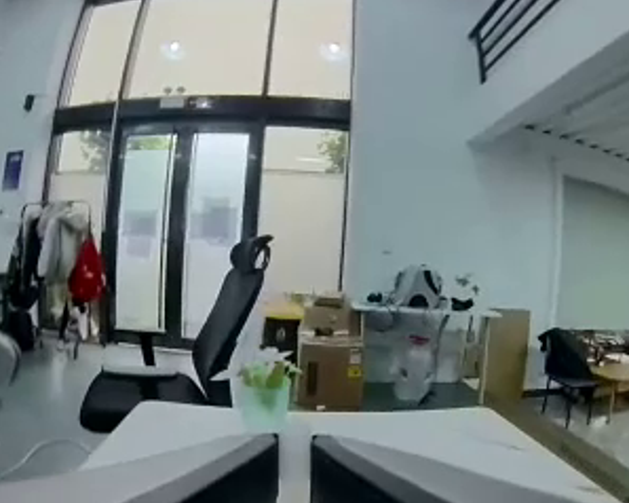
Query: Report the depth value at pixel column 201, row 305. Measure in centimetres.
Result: 304.4 cm
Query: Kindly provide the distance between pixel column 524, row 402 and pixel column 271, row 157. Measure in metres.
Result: 3.495 m
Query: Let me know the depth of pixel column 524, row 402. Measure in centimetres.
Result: 257.9 cm
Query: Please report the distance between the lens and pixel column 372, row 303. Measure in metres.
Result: 2.434 m
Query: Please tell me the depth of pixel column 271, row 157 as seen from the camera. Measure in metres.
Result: 3.200 m
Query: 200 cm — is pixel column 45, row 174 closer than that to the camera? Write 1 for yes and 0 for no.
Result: 0
